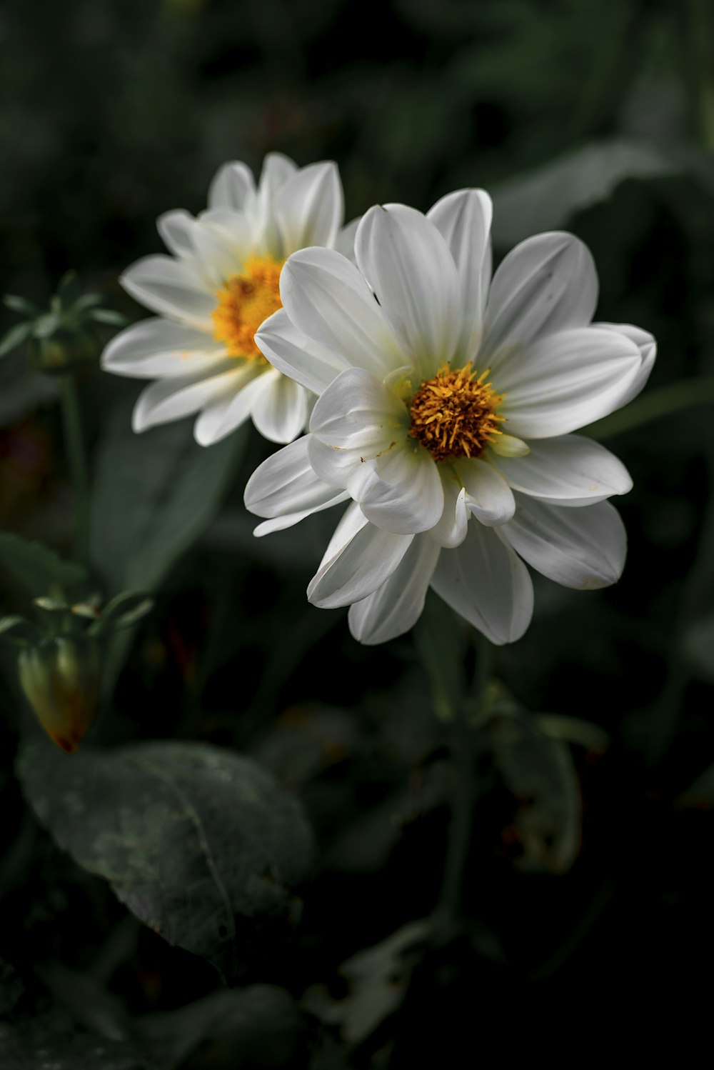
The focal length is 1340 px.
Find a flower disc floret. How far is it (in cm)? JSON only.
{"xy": [247, 306], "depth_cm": 32.1}
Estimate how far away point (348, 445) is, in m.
0.267
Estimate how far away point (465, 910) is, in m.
0.363
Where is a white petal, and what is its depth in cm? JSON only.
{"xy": [413, 281], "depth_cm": 28.0}
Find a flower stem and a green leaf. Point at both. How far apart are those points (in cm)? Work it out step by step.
Flower stem: at (462, 795), depth: about 34.9 cm
Green leaf: at (176, 835), depth: about 31.1 cm
Gap in the image plane: about 6.9 cm
Depth gap = 34.9 - 31.1 = 3.8 cm
Distance = sqrt(gap in the image plane^2 + depth gap^2) = sqrt(6.9^2 + 3.8^2) = 7.9 cm
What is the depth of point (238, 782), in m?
0.327
